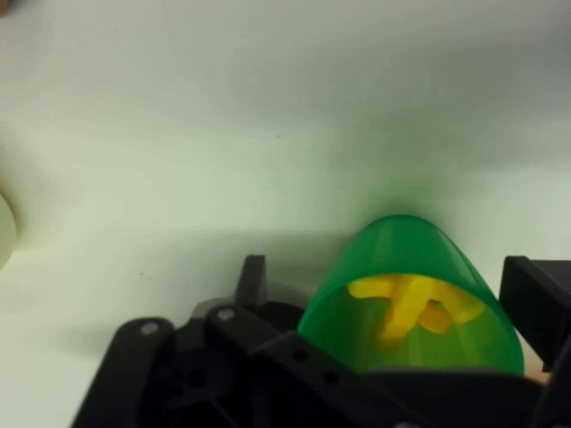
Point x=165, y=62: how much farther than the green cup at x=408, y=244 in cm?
Along the viewing axis, point x=165, y=62 lies beyond the green cup at x=408, y=244 by 4.5 cm.
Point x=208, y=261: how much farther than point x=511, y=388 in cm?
Along the viewing axis, point x=208, y=261 lies beyond point x=511, y=388 by 16.5 cm.
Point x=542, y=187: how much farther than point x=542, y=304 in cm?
Along the viewing axis, point x=542, y=187 lies beyond point x=542, y=304 by 6.4 cm.
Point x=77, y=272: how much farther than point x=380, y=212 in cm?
Along the viewing axis, point x=77, y=272 lies beyond point x=380, y=212 by 6.3 cm.
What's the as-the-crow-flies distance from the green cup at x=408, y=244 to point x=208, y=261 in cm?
As the crow flies, the green cup at x=408, y=244 to point x=208, y=261 is 12.5 cm.
